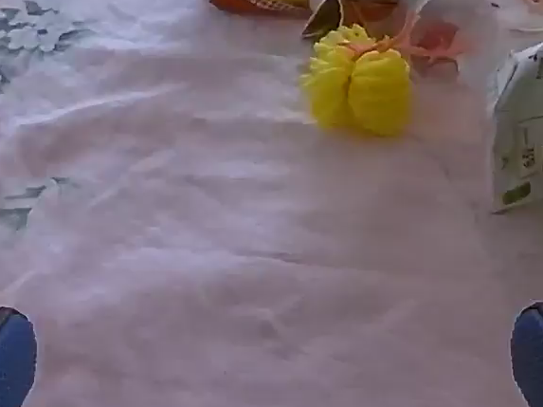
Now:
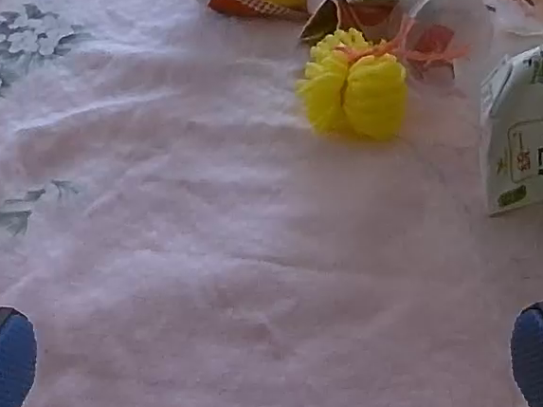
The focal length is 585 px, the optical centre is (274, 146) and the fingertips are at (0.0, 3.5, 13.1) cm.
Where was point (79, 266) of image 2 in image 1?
[81, 262]
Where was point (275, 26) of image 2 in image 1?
[278, 21]
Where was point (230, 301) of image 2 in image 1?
[236, 298]
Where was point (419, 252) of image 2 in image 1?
[426, 249]
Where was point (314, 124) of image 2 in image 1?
[318, 120]
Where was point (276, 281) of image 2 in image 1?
[283, 277]
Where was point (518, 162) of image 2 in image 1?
[523, 159]
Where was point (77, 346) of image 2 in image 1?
[79, 344]
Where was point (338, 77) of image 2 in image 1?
[342, 72]
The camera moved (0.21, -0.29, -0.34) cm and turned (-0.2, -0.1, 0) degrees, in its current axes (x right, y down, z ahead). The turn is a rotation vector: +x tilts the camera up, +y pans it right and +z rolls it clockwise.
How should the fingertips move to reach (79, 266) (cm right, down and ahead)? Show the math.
Match in image 1: (81, 262)
Lens distortion: too large to triangulate
Depth: about 22.4 cm
Right of the camera: about -7.9 cm
Down from the camera: about 4.8 cm
Offset = (right, down, depth) - fingertips = (-7.9, 4.8, 22.4) - (0.0, 3.5, 13.1) = (-7.9, 1.3, 9.3) cm
Between the fingers? no
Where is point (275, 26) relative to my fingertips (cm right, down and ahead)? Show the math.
Match in image 1: (278, 21)
Lens distortion: small
Without the rotation = (278, 21) rotated by (0.2, 0.1, 0) degrees = (279, 19)
Disparity in y = 19 - 26 = -7 px, too small to triangulate
Depth: about 33.7 cm
Right of the camera = (x - centre x) * depth / focal length = (275 - 274) * 33.7 / 585 = 0.1 cm
Down from the camera = (y - centre y) * depth / focal length = (26 - 146) * 33.7 / 585 = -6.9 cm
Offset = (right, down, depth) - fingertips = (0.1, -6.9, 33.7) - (0.0, 3.5, 13.1) = (0.1, -10.4, 20.6) cm
Between the fingers? no
